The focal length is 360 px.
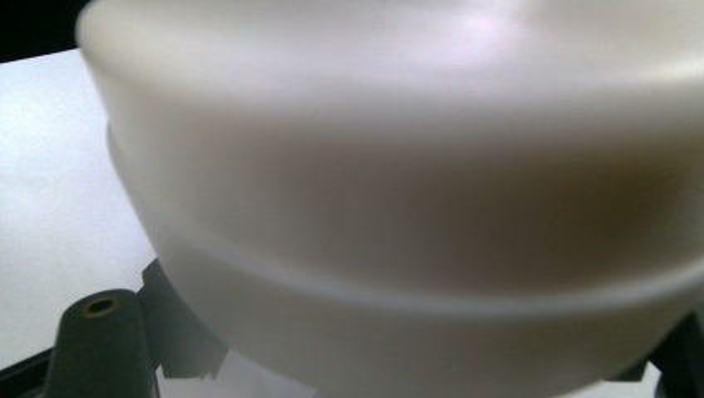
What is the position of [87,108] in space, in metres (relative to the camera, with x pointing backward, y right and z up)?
(-0.253, -0.186, 0.064)

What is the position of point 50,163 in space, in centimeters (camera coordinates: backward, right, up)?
(-20.5, -17.2, 2.0)

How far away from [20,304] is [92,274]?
0.079ft

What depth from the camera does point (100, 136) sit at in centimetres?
22.6

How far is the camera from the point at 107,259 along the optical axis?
0.154m

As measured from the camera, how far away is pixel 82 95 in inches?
10.56

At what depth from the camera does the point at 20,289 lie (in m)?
0.143

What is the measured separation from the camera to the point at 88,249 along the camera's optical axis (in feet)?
0.519

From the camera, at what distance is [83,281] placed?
0.146 metres

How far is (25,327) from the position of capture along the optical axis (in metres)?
0.131

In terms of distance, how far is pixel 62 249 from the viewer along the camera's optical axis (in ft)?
0.519

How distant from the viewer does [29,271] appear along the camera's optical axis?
0.150m

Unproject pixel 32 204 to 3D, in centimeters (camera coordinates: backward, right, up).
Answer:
(-17.9, -16.0, -0.3)
